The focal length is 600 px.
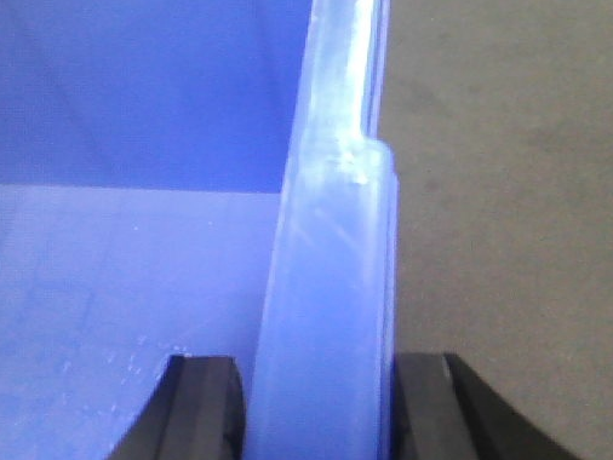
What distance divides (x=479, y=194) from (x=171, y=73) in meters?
0.353

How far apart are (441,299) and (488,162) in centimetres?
15.8

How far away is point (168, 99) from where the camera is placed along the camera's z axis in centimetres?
26.9

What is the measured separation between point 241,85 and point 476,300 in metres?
0.293

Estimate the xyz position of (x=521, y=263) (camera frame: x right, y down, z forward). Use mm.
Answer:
(174, 27, 490)

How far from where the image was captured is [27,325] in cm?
30.1

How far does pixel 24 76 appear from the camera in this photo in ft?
0.868

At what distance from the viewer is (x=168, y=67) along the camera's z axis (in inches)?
9.87

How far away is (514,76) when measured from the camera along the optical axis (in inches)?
24.42

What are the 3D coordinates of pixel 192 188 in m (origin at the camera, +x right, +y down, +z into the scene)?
(-0.063, -0.023, 0.329)

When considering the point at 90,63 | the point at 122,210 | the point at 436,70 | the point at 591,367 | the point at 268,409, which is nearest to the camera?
the point at 268,409

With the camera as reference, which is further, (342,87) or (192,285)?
(192,285)

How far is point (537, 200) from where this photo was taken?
52.8cm

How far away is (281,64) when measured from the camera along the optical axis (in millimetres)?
243

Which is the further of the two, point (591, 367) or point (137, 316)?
point (591, 367)

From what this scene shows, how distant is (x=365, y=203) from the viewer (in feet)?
0.360

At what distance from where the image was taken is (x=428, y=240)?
1.651 feet

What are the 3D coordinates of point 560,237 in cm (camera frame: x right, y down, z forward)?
(21.0, 0.6, 50.3)

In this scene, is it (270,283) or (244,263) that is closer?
(270,283)

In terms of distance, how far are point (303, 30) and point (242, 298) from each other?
13.6 centimetres

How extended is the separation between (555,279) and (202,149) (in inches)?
12.49

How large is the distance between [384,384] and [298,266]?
0.026 metres

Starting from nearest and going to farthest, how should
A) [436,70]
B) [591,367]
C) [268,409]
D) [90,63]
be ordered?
[268,409] < [90,63] < [591,367] < [436,70]
